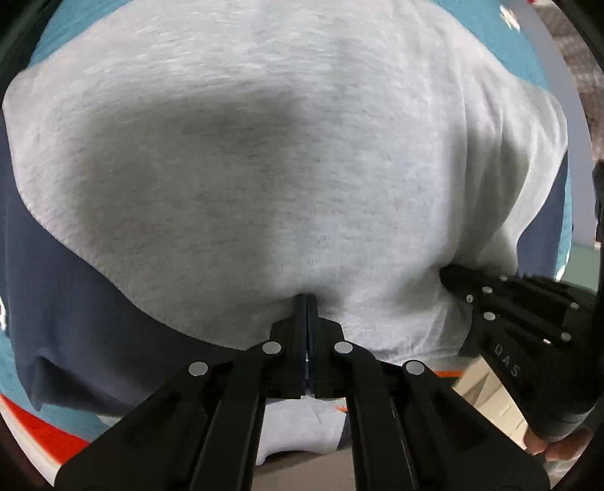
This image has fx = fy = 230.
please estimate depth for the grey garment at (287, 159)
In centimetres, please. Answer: 9.6 cm
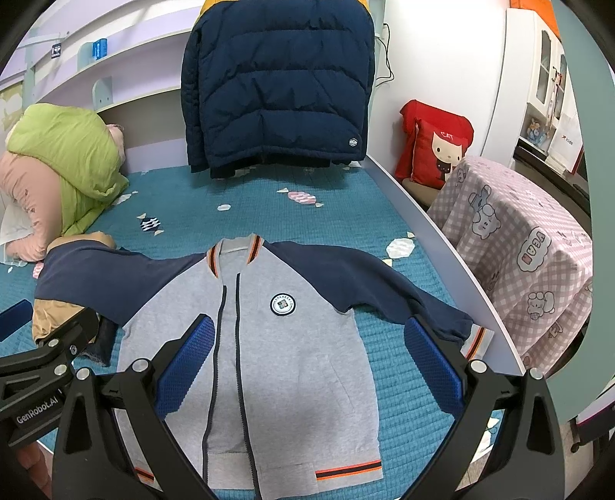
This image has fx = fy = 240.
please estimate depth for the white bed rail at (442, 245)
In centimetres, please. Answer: 52.7 cm
